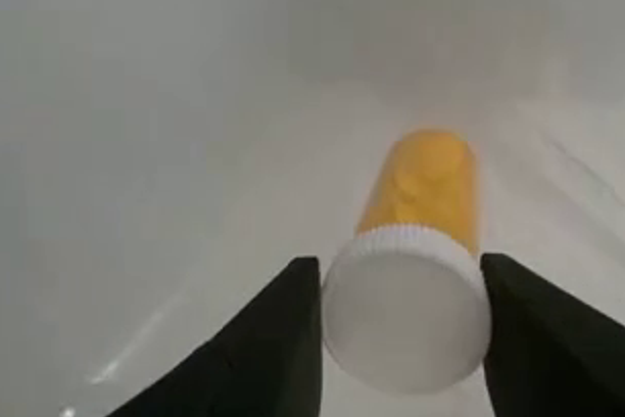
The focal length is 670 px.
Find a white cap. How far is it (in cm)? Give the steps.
Location: (405, 303)
Edge pixels: (406, 225), (406, 391)
Span in pixels = 391 − 225 = 166 px
True span ≈ 2.6 cm
Depth = focal length × true span / span in pixels = 670 × 2.6 / 166 = 10.5 cm
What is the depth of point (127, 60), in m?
0.196
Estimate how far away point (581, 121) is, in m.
0.182
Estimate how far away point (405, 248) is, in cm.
9.7
